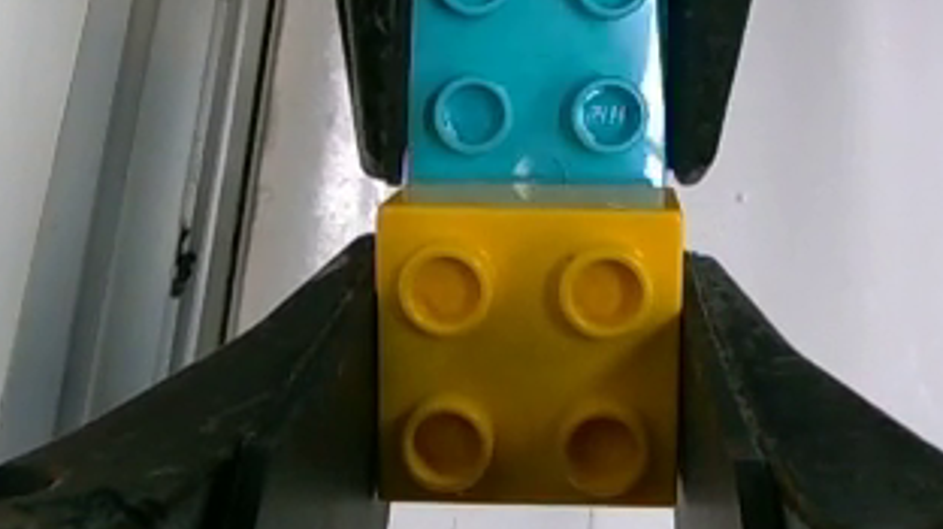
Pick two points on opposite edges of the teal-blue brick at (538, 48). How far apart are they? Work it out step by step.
Physical size ≈ 2.9 cm
Edges: (412, 48), (660, 48)
Size in pixels = 660 - 412 = 248 px
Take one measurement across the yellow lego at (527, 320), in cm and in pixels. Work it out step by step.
Physical size ≈ 3.1 cm
Edges: (526, 500), (529, 206)
Size in pixels = sqrt((529 - 526)^2 + (500 - 206)^2) = 294 px
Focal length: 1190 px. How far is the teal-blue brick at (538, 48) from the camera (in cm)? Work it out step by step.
Distance = focal length * physical size / size in pixels = 1190 * 2.9 / 248 = 13.9 cm
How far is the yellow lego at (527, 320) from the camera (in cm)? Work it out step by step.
Distance = focal length * physical size / size in pixels = 1190 * 3.1 / 294 = 12.5 cm
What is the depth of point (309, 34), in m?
0.452
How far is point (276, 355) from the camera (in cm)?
10.3
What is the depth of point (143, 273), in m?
0.402
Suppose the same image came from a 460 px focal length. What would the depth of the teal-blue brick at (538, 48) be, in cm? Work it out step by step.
Distance = focal length * physical size / size in pixels = 460 * 2.9 / 248 = 5.4 cm
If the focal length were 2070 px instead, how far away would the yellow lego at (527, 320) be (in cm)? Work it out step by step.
Distance = focal length * physical size / size in pixels = 2070 * 3.1 / 294 = 21.8 cm
